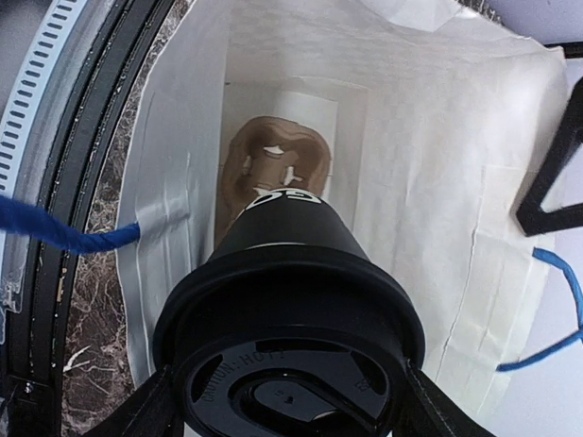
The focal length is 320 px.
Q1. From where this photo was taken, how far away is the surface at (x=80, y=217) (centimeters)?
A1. It's 28.8 centimeters away.

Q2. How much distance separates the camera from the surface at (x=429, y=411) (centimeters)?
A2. 6.7 centimeters or so.

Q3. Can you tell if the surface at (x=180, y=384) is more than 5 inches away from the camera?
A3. No.

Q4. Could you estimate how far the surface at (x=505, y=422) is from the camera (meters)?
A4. Its depth is about 0.463 meters.

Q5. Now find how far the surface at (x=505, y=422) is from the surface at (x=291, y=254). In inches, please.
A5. 27.7 inches

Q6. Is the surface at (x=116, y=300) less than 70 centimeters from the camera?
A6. Yes.

